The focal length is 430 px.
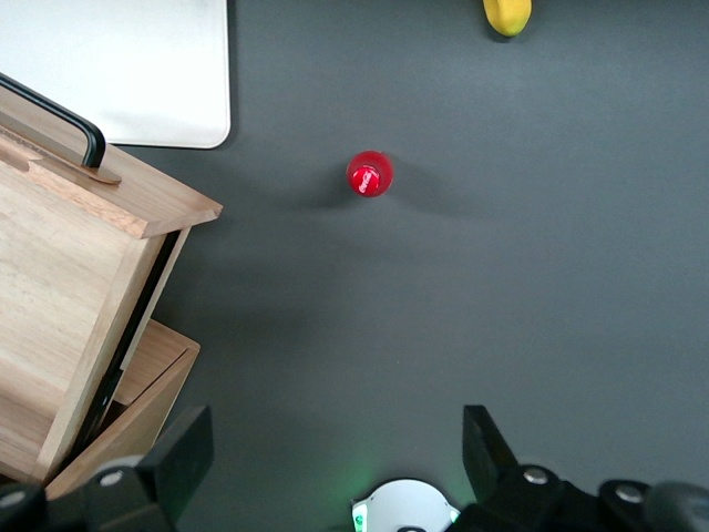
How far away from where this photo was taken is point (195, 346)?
26.15 inches

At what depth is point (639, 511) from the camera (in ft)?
0.275

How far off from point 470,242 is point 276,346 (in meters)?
0.342

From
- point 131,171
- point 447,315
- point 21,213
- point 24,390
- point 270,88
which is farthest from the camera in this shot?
point 447,315

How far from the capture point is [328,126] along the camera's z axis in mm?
577

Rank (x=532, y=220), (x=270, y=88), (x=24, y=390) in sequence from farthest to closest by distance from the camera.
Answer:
1. (x=532, y=220)
2. (x=270, y=88)
3. (x=24, y=390)

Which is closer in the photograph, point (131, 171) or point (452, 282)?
point (131, 171)

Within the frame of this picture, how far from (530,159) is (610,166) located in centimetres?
11.1

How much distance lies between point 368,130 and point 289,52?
0.141 m

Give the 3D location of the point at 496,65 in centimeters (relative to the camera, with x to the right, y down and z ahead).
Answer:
(17.6, -25.8, 54.5)

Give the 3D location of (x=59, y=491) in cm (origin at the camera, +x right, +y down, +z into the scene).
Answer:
(-25.0, 18.8, 35.3)

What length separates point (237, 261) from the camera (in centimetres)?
64.3

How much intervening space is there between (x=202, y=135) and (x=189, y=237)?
150 millimetres

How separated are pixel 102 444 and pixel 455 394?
0.500 metres

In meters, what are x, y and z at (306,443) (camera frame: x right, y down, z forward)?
(-0.093, 0.309, 0.742)

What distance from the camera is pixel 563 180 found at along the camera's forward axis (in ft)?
1.920

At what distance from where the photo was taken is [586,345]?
0.661 metres

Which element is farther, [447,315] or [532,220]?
[447,315]

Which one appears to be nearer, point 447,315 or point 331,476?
point 447,315

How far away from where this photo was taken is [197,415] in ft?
0.428

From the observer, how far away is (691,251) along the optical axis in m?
0.608

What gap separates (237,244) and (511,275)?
1.339ft

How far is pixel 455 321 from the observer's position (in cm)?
65.8
